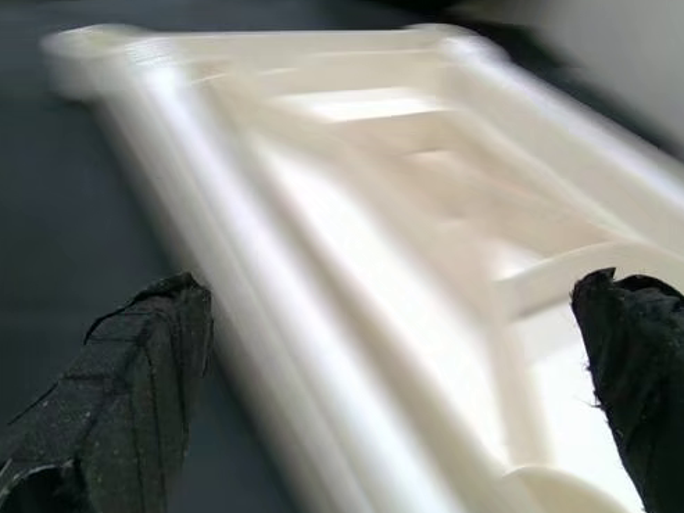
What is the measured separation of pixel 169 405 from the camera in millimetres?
83

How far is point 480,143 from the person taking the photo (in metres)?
0.375

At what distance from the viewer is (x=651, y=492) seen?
3.14 inches

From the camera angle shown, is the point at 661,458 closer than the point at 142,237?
Yes

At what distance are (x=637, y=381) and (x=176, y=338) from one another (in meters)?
0.070

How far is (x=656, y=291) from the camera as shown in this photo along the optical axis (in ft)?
0.288

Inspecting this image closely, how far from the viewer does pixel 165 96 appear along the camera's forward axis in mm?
302

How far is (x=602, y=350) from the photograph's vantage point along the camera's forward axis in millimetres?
91

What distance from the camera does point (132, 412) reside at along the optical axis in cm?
7.1

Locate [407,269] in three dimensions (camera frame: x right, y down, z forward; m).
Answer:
(0.031, 0.006, 0.262)

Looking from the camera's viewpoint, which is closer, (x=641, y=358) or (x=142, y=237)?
(x=641, y=358)

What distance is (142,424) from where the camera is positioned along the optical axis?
0.074 m

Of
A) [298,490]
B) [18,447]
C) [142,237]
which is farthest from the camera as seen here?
[142,237]

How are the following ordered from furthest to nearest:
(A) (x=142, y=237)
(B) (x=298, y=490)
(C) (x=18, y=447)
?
(A) (x=142, y=237) → (B) (x=298, y=490) → (C) (x=18, y=447)

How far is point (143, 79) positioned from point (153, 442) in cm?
28.2

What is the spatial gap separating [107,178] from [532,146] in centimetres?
25.8

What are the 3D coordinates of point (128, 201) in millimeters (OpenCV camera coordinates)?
(-110, -28, 290)

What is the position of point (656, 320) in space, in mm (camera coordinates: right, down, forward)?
(44, 9, 78)

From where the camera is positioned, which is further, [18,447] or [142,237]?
[142,237]

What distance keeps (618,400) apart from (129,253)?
222 millimetres

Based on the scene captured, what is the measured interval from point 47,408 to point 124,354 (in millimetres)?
11

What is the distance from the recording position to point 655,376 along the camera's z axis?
0.252 ft

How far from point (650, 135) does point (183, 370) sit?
543 millimetres
